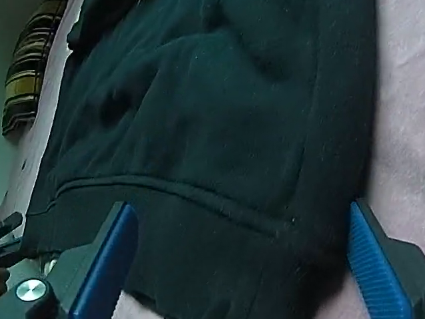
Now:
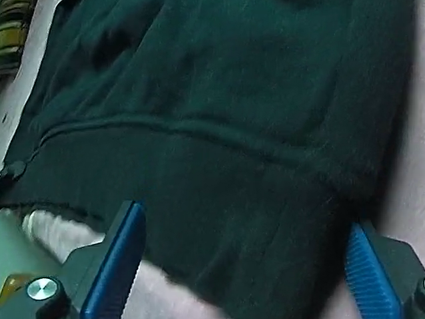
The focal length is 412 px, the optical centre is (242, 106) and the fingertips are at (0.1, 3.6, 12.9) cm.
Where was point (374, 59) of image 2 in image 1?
[332, 133]
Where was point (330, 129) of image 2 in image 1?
[299, 204]
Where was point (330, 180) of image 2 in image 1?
[298, 253]
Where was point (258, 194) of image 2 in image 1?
[242, 259]
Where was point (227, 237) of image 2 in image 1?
[218, 295]
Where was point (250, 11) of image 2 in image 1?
[231, 83]
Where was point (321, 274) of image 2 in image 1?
out of view
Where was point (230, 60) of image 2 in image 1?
[215, 130]
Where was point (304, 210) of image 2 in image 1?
[279, 277]
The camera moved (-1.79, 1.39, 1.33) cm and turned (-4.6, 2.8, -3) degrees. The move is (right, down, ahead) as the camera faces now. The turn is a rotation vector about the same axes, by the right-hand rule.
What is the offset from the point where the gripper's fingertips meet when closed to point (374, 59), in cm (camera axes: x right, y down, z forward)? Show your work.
Same point in image 1: (332, 133)
Lens distortion: small
With the camera's turn undone = (332, 133) rotated by (4.6, -2.8, 3) degrees = (310, 104)
Disparity in x = 310 - 374 = -64 px
Pixels from centre = 310 - 242 = 68 px
Depth = (focal length × move right - pixels from centre × move ahead) / disparity = (412 × (-1.79) - 68 × 1.33) / (-64) = (-737.48 - 90.44) / (-64) = -827.92 / (-64) = 12.9 cm
Right of the camera ≈ 4.3 cm
Down from the camera ≈ -1.5 cm
From the fingertips = (right, down, depth) - fingertips = (4.3, -1.5, 12.9) - (0.1, 3.6, 12.9) = (4.2, -5.1, 0.0) cm
Between the fingers? no
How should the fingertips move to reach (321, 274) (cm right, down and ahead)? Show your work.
Same point in image 1: out of view, so can't triangulate
Depth by eye ≈ 12.1 cm
Right of the camera ≈ 2.5 cm
Down from the camera ≈ 5.3 cm
From the fingertips = (right, down, depth) - fingertips = (2.5, 5.3, 12.1) - (0.1, 3.6, 12.9) = (2.4, 1.7, -0.8) cm
Between the fingers? maybe
